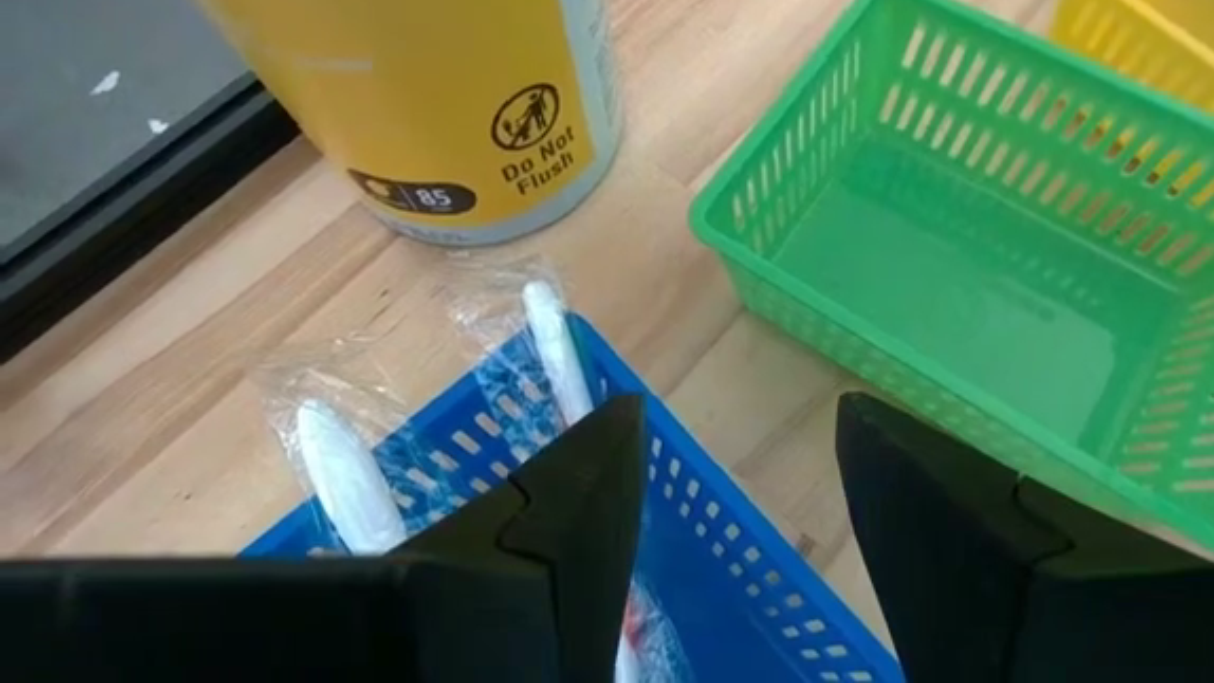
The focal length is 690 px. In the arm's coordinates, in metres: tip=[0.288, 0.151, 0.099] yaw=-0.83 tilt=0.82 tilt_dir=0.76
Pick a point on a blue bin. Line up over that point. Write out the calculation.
Blue bin: pixel (726, 569)
Spot straight below the gripper: (734, 492)
Offset right in the image: about -0.002 m
Offset up in the image: about -0.012 m
Image right, in the arm's axes = (cos(yaw), sin(yaw)) = (cos(-0.83), sin(-0.83)) = (0.675, -0.738)
Image up, in the arm's axes = (-sin(yaw), cos(yaw)) = (0.738, 0.675)
Move = offset right * image right + offset up * image up = -0.002 * (0.675, -0.738) + (-0.012) * (0.738, 0.675) = (-0.010, -0.007) m
Goal = tip + move = (0.288, 0.151) + (-0.010, -0.007) = (0.278, 0.144) m
Distance to move = sqrt((-0.010)^2 + (-0.007)^2) = 0.012 m
Lined up before moving (within 0.02 m)? 0.012 < 0.02, so yes
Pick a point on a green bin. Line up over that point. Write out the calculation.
Green bin: pixel (1039, 303)
Spot straight below the gripper: (734, 492)
Offset right in the image: about 0.107 m
Offset up in the image: about 0.073 m
Image right, in the arm's axes = (cos(yaw), sin(yaw)) = (cos(-0.83), sin(-0.83)) = (0.675, -0.738)
Image up, in the arm's axes = (-sin(yaw), cos(yaw)) = (0.738, 0.675)
Move = offset right * image right + offset up * image up = 0.107 * (0.675, -0.738) + 0.073 * (0.738, 0.675) = (0.126, -0.030) m
Goal = tip + move = (0.288, 0.151) + (0.126, -0.030) = (0.414, 0.121) m
Distance to move = sqrt(0.126^2 + (-0.030)^2) = 0.130 m
Lined up before moving (within 0.02 m)? 0.130 >= 0.02, so no
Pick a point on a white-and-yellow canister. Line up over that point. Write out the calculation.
White-and-yellow canister: pixel (457, 68)
Spot straight below the gripper: (734, 492)
Offset right in the image: about -0.067 m
Offset up in the image: about 0.096 m
Image right, in the arm's axes = (cos(yaw), sin(yaw)) = (cos(-0.83), sin(-0.83)) = (0.675, -0.738)
Image up, in the arm's axes = (-sin(yaw), cos(yaw)) = (0.738, 0.675)
Move = offset right * image right + offset up * image up = -0.067 * (0.675, -0.738) + 0.096 * (0.738, 0.675) = (0.026, 0.114) m
Goal = tip + move = (0.288, 0.151) + (0.026, 0.114) = (0.314, 0.265) m
Distance to move = sqrt(0.026^2 + 0.114^2) = 0.117 m
Lined up before moving (within 0.02 m)? 0.117 >= 0.02, so no
